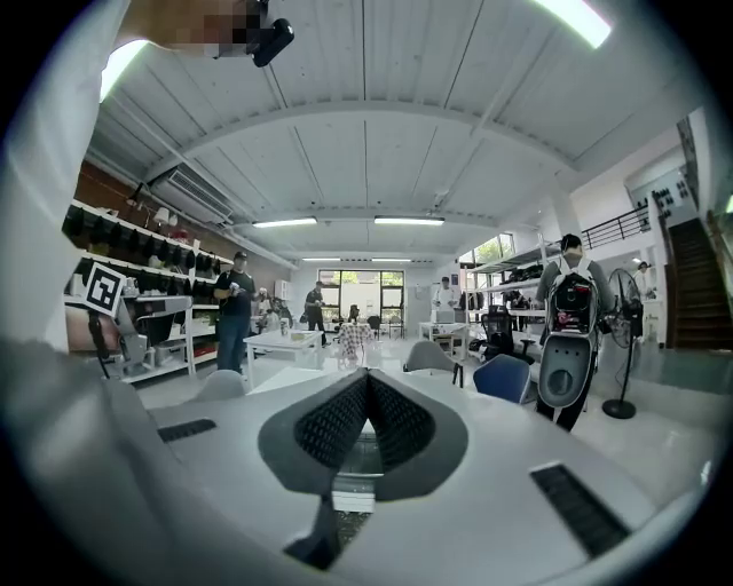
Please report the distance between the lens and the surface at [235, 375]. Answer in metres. Roughly 0.63 m
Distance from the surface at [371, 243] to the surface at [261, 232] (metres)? Roughly 2.88 m
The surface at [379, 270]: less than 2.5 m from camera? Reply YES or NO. NO
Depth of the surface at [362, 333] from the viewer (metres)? Roughly 3.48 m
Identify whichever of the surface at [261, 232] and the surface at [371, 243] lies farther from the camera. The surface at [371, 243]
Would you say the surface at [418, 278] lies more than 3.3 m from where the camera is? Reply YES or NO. YES
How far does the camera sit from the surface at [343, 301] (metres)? Roughly 4.97 m
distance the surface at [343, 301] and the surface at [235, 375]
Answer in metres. Roughly 4.34 m
